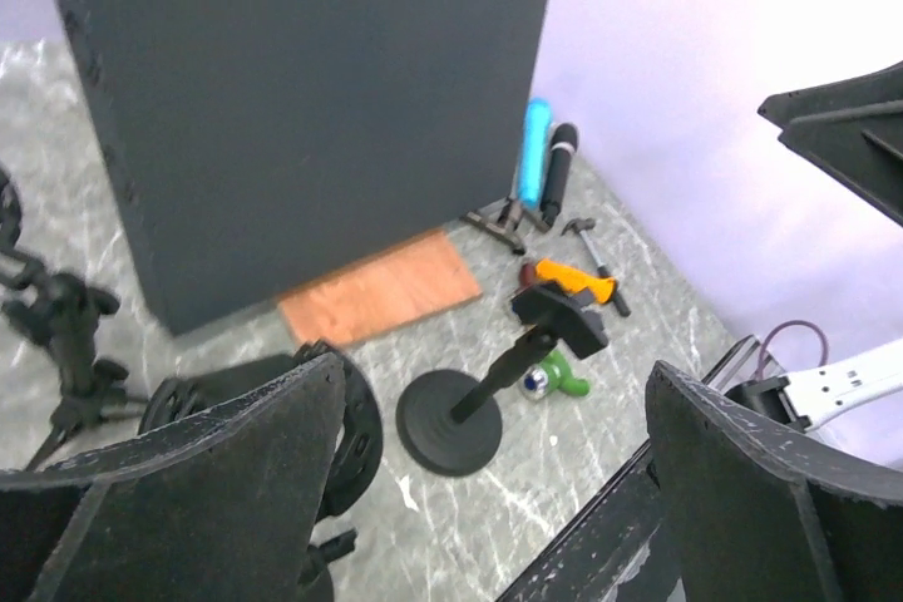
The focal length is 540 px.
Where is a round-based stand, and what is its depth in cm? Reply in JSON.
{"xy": [449, 445], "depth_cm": 51.6}
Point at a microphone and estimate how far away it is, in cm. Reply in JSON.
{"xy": [563, 141], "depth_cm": 87.0}
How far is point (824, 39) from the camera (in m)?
0.69
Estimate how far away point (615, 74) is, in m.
0.90
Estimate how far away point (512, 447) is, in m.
0.56
